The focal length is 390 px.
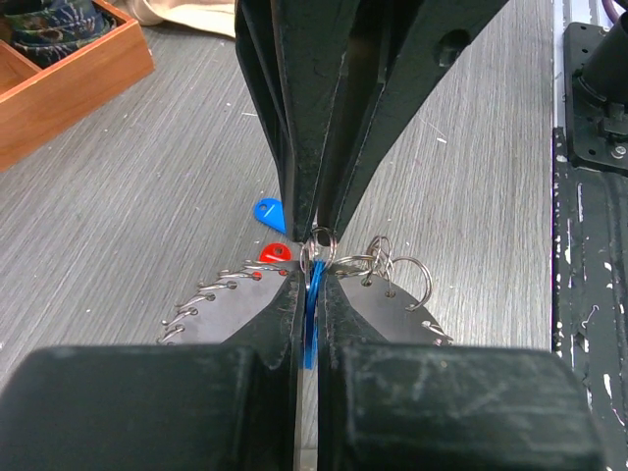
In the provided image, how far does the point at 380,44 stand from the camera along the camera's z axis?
0.094 meters

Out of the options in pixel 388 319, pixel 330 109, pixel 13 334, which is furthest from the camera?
pixel 13 334

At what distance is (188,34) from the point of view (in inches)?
15.68

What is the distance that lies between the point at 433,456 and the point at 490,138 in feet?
1.188

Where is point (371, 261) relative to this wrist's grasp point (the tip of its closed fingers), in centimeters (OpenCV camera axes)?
(2.6, -0.7, 1.4)

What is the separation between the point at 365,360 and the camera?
0.112 ft

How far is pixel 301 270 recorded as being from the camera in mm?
144

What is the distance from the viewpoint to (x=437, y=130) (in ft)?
1.133

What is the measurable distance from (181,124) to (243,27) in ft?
0.760

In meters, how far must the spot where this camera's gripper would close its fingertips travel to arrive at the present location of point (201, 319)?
0.051

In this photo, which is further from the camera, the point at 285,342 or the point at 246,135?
the point at 246,135

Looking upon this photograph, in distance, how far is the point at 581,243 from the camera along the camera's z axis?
29.3 centimetres

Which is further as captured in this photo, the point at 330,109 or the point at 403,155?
the point at 403,155

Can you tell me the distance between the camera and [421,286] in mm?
274

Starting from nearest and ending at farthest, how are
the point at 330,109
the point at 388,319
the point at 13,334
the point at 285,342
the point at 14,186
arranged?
the point at 285,342 < the point at 330,109 < the point at 388,319 < the point at 13,334 < the point at 14,186

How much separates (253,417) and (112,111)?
0.374 metres

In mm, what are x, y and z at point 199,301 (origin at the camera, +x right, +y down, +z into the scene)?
(-50, 28, 167)

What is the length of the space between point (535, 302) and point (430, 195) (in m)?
0.109

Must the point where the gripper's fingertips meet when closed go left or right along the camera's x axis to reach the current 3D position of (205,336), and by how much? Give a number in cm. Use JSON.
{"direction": "left", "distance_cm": 4.4}

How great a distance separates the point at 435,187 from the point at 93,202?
0.272m

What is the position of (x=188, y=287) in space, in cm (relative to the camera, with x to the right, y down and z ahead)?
(-8.7, 3.4, 26.7)

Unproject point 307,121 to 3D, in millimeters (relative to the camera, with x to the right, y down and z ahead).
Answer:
(-2, -31, 103)

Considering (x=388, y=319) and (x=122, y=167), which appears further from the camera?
(x=122, y=167)

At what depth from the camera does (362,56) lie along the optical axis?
0.326 feet

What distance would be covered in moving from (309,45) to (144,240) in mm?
238

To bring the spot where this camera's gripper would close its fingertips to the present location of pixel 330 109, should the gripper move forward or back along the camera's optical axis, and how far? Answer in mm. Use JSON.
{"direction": "back", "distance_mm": 48}

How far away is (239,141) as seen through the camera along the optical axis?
0.332 m
